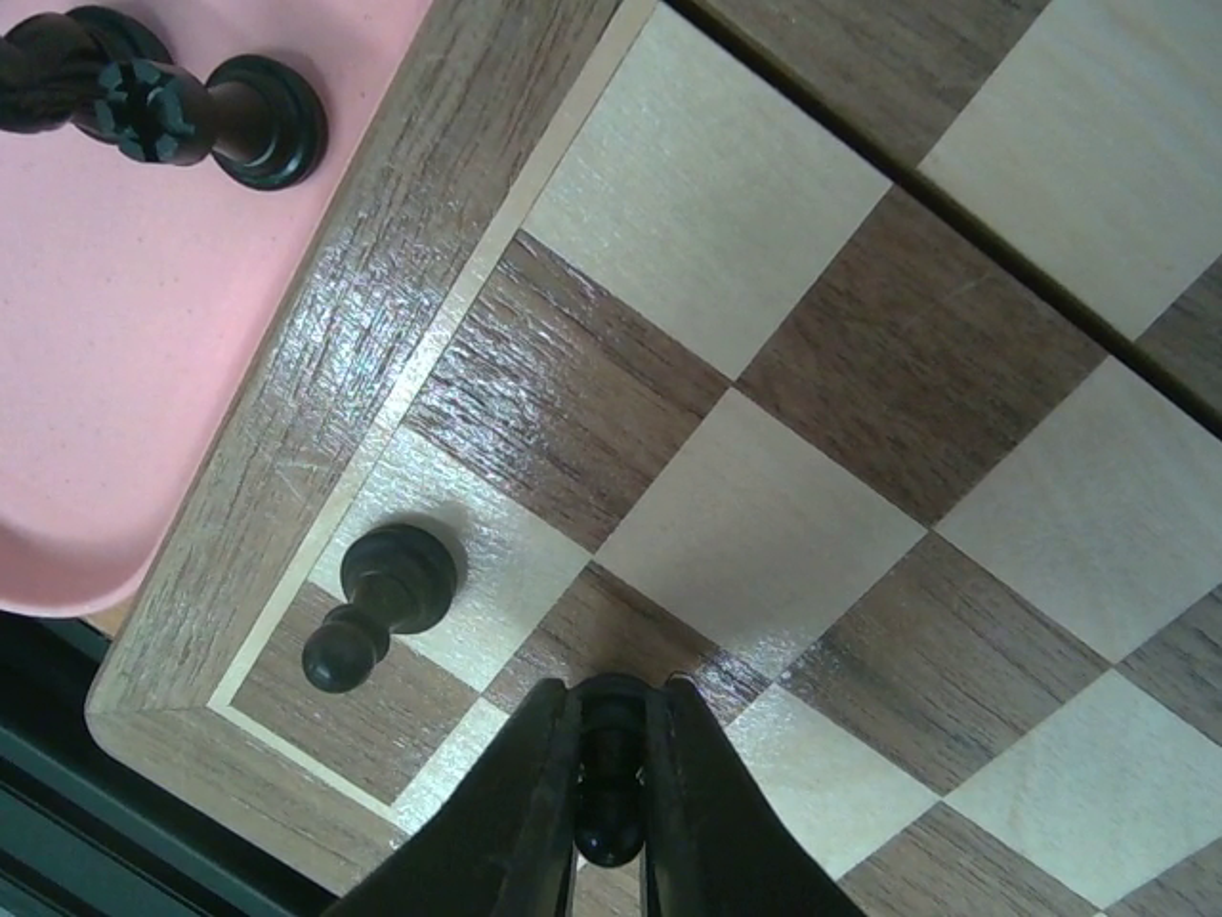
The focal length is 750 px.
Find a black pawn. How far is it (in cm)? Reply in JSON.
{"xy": [396, 574], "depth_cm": 9.6}
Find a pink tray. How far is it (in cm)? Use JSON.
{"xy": [146, 276], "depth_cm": 11.8}
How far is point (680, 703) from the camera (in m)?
0.08
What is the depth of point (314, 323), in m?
0.09
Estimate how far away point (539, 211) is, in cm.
8.5
